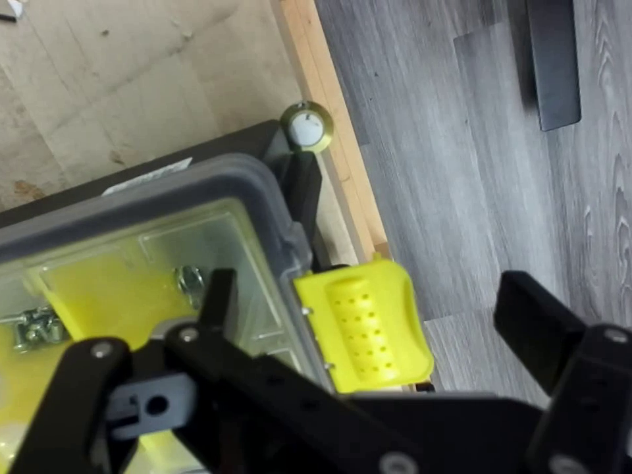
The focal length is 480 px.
Please report the distance between the lens and the lid at pixel 101,282.
A. 55 cm
B. 16 cm
C. 30 cm
D. 101 cm
Answer:
B
Which is closer to where the photo was taken from, point 559,399 or point 574,42?
A. point 574,42
B. point 559,399
Answer:
B
Estimate how far from the lens point 178,213 is.
A. 3 cm
B. 8 cm
C. 5 cm
D. 15 cm
Answer:
D
For the log: distance between the lid at pixel 101,282 and point 526,455?
A. 9 cm
B. 14 cm
C. 5 cm
D. 3 cm
Answer:
B
Give me the depth of point 526,455.
A. 8 cm
B. 35 cm
C. 21 cm
D. 13 cm
Answer:
A
Compute the depth of point 605,174 in camera coordinates.
A. 124 cm
B. 253 cm
Answer:
A
Which would the camera see as farther away: point 242,205 or point 488,217?
A. point 242,205
B. point 488,217
Answer:
B
Find the real distance, not the image one, between point 242,205 and point 488,217.
A. 125 cm
B. 212 cm
Answer:
A
